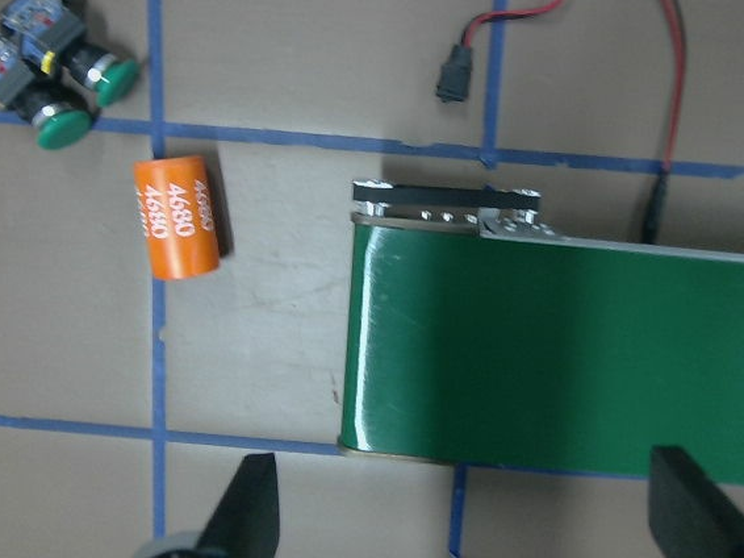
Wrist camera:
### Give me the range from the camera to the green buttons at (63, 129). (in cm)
42.1 cm or so.

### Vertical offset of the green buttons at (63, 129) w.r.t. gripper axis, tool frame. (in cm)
Nudge it 10.7 cm up.

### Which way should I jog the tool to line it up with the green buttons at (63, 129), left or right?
Left, judging by the image.

